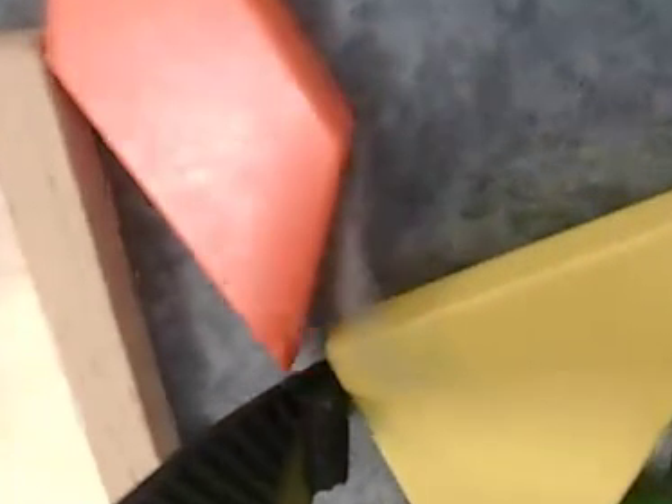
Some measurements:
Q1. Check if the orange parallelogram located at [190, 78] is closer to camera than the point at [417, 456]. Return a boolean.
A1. True

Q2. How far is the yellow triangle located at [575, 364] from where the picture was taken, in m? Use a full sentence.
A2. The yellow triangle located at [575, 364] sits 0.110 m from the camera.

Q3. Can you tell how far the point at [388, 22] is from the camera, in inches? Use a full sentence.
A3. The distance from the camera to the point at [388, 22] is 3.9 in.

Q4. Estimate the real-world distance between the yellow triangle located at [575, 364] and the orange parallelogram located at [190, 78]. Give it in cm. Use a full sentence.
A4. The straight-line distance between the yellow triangle located at [575, 364] and the orange parallelogram located at [190, 78] is 6.3 cm.

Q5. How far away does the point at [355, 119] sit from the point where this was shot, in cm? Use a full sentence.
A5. The camera sees the point at [355, 119] at a depth of 10.7 cm.

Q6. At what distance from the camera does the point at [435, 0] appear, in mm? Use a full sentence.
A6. From where the picture was taken, the point at [435, 0] is about 99 mm away.

